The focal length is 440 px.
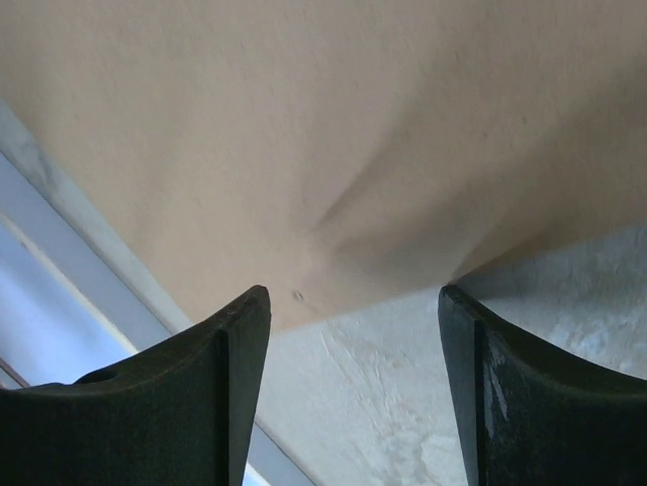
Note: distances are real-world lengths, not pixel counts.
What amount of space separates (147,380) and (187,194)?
0.12 metres

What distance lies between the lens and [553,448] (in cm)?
6.1

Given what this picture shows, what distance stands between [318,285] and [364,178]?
5.6 centimetres

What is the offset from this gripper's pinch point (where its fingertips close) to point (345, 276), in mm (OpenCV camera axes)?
(-2, -5, 20)

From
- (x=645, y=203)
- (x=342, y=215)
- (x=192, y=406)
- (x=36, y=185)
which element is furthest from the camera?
(x=36, y=185)

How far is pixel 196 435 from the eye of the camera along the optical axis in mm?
83

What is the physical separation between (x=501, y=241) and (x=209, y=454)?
0.10 meters

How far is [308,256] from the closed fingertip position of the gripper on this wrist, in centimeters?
3.2

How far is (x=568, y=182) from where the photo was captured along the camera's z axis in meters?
0.11

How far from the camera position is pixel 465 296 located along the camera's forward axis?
0.425ft

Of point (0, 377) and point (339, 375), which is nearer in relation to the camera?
point (339, 375)

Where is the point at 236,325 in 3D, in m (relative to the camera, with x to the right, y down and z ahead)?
(-0.021, 0.020, 0.109)

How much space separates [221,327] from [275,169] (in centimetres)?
7.0

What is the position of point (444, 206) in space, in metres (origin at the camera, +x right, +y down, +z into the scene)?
(0.037, -0.011, 0.131)

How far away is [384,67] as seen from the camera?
11.8cm

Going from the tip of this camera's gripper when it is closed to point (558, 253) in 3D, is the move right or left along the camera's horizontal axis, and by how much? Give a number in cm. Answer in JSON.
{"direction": "right", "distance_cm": 5.7}

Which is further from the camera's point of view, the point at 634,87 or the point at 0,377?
the point at 0,377

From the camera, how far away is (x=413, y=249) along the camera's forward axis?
0.478ft

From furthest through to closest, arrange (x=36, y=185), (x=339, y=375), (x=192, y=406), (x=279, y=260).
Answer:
(x=36, y=185) → (x=339, y=375) → (x=279, y=260) → (x=192, y=406)

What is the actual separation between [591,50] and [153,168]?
0.16 meters

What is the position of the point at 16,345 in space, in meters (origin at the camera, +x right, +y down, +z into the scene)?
(-0.291, 0.098, 0.438)

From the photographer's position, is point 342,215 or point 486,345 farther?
point 342,215

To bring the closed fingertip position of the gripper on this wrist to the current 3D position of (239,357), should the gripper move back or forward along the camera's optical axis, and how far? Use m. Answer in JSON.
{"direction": "back", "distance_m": 0.038}

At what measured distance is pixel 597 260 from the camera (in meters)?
0.12

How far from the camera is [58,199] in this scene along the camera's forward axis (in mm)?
243

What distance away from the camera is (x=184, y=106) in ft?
0.53

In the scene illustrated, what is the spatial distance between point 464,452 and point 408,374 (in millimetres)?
69
